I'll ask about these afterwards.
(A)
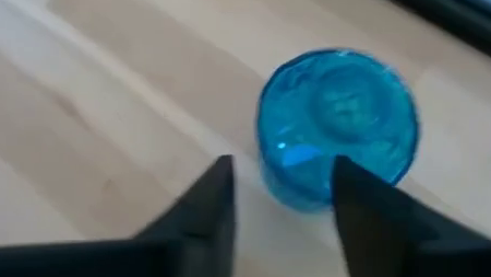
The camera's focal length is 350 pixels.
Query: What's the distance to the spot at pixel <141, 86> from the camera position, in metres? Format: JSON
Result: {"result_m": 0.237}
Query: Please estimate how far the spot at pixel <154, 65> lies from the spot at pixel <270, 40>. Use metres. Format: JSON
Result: {"result_m": 0.082}
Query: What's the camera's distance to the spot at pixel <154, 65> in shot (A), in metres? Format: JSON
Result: {"result_m": 0.240}
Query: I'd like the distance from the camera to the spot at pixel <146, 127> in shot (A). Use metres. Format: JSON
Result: {"result_m": 0.229}
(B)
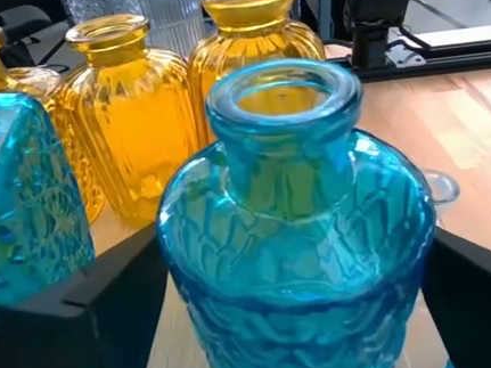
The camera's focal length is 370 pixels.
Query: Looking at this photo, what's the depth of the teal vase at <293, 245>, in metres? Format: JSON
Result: {"result_m": 0.077}
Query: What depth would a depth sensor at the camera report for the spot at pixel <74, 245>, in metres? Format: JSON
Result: {"result_m": 0.135}
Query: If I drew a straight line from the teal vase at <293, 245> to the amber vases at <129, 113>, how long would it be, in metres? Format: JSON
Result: {"result_m": 0.117}
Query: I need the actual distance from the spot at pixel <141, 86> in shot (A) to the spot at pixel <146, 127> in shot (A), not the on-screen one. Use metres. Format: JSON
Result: {"result_m": 0.029}
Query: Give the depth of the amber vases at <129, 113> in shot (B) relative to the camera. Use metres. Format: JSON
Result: {"result_m": 0.166}
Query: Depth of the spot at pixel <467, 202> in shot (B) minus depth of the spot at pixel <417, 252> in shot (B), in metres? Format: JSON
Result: {"result_m": 0.303}
